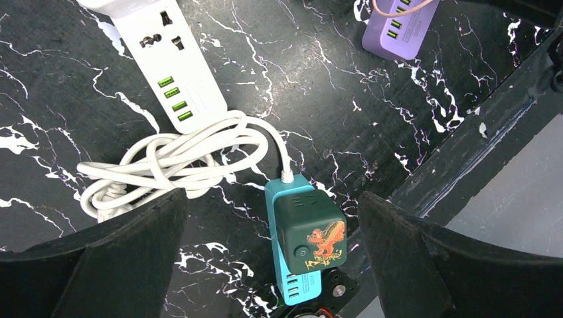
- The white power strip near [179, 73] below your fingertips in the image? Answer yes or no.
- No.
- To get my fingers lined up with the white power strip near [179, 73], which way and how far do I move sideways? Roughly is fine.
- About 3in to the left.
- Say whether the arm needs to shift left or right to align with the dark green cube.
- Confirmed: right.
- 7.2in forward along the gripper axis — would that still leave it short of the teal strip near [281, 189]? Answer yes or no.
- No
